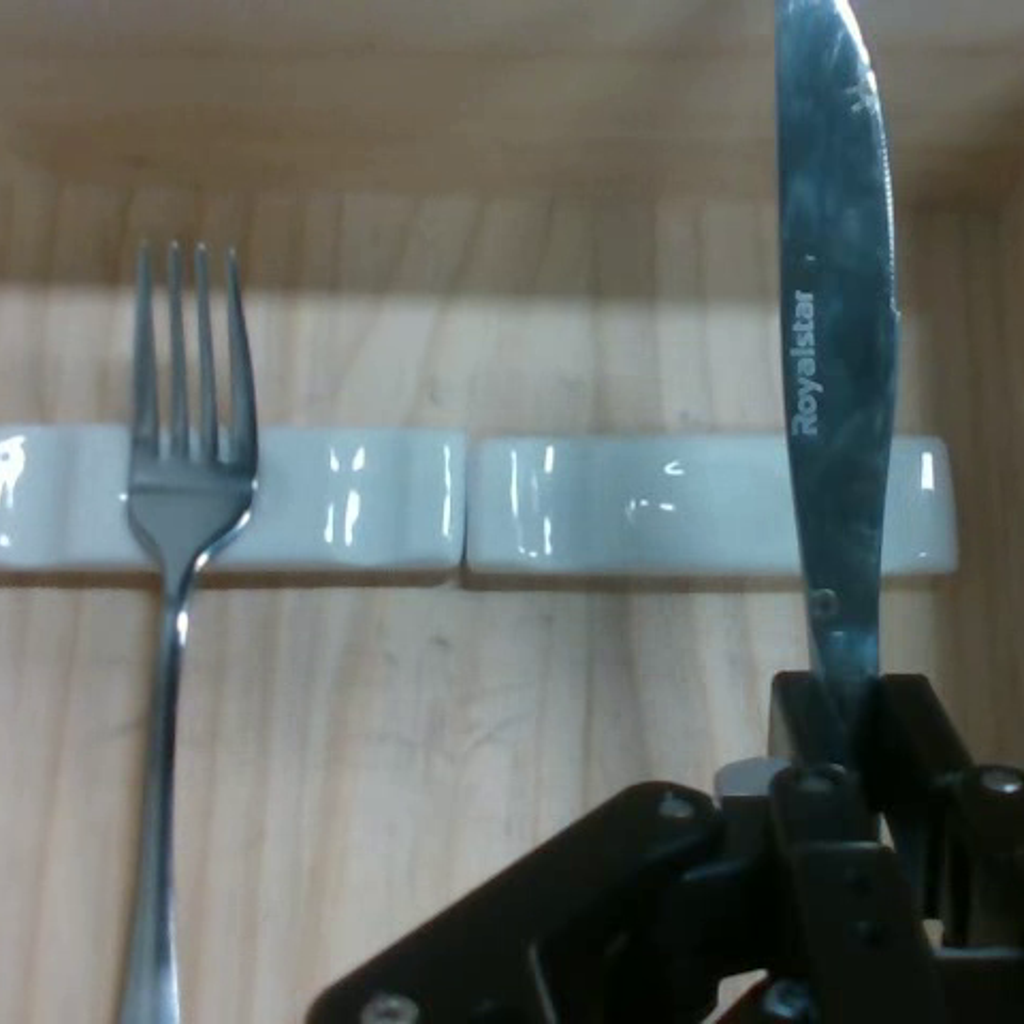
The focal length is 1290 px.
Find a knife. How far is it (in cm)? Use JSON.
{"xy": [835, 361], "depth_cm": 17.8}
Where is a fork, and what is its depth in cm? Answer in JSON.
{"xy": [180, 557], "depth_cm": 28.7}
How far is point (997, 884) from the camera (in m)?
0.12
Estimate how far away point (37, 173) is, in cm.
31.7
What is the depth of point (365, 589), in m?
0.30
